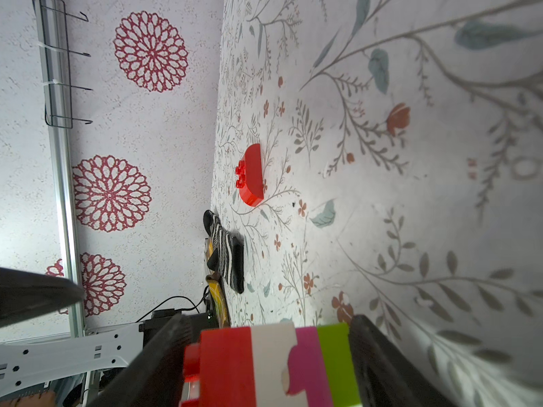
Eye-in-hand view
Q: Which is nearest the camera out of the point at (475, 112) and the point at (321, 146)? Answer in a sentence.
A: Between the point at (475, 112) and the point at (321, 146), the one closer to the camera is the point at (475, 112).
Q: what depth is the point at (471, 217) at
Answer in a sentence.
A: Along the camera's viewing axis, the point at (471, 217) is 73 mm out.
Q: How far is the point at (225, 200) from where the picture was taken? Answer in a sentence.
A: Looking through the camera, the point at (225, 200) is about 462 mm away.
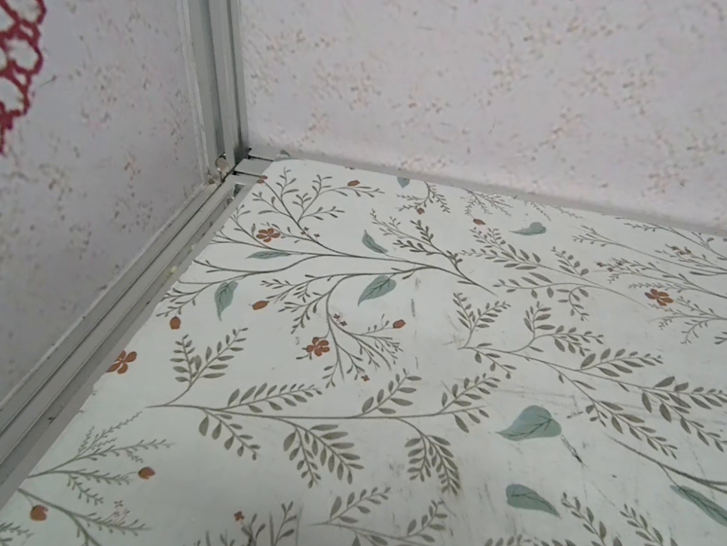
Q: Which is nearest the camera out of the point at (566, 313) and the point at (396, 137)? Answer in a sentence.
A: Between the point at (566, 313) and the point at (396, 137), the one closer to the camera is the point at (566, 313).
Q: what depth is the point at (7, 25) at
Answer in a sentence.
A: Along the camera's viewing axis, the point at (7, 25) is 272 mm out.
Q: How far is the point at (318, 176) from where the picture was taken? Answer in a sentence.
A: Looking through the camera, the point at (318, 176) is about 405 mm away.
